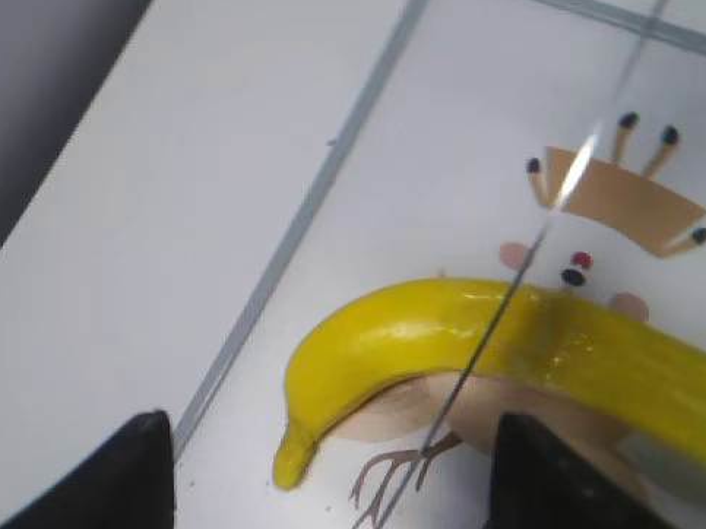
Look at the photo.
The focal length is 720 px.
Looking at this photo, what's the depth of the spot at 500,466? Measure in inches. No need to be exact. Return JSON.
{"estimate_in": 4}
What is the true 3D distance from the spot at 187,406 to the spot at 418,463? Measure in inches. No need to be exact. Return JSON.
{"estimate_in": 4}
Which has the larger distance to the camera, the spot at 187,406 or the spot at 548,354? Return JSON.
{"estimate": "spot at 187,406"}
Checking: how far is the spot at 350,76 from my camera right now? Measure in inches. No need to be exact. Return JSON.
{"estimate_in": 12}
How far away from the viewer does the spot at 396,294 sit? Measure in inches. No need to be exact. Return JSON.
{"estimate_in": 10}
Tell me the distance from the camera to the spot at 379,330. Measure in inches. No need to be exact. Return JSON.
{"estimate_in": 10}
